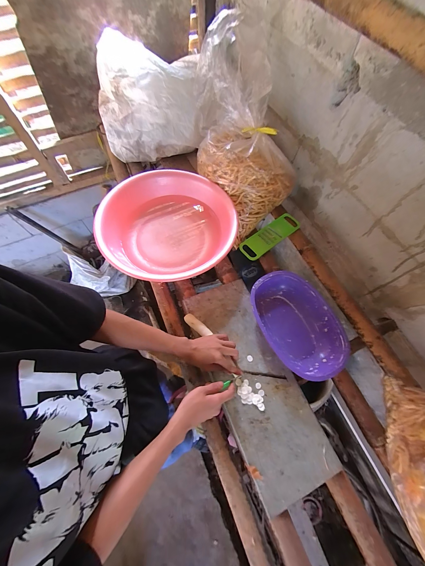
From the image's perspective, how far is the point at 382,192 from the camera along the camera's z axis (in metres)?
0.598

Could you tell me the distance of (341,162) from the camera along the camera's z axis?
26.82 inches

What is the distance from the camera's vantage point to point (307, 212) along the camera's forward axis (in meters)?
0.886

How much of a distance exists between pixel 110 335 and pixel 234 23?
922 mm

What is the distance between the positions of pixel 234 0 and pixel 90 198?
3.565ft

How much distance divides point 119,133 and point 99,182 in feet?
1.643

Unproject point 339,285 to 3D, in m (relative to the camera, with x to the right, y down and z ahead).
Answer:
(0.417, 0.008, 0.715)

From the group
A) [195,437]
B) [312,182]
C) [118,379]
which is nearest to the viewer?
[118,379]

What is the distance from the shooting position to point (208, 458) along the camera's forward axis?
1231 millimetres

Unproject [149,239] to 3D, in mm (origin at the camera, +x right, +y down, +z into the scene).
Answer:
(-207, -143, 718)

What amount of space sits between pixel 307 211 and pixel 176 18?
3.494 ft

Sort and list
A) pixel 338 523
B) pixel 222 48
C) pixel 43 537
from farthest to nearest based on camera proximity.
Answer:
pixel 338 523 → pixel 222 48 → pixel 43 537

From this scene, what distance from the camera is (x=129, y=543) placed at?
1080 mm

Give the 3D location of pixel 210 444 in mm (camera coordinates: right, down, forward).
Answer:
(-4, 390, 526)

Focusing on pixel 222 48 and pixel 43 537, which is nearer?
pixel 43 537

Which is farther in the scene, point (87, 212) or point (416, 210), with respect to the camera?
point (87, 212)

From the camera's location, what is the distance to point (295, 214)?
3.074 feet

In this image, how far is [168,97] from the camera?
759 millimetres

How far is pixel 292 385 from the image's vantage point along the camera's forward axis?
0.579 metres

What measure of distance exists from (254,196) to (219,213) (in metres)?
0.127

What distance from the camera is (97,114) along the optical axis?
100.1cm

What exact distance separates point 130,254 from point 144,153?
460 mm

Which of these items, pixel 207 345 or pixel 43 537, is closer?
pixel 43 537
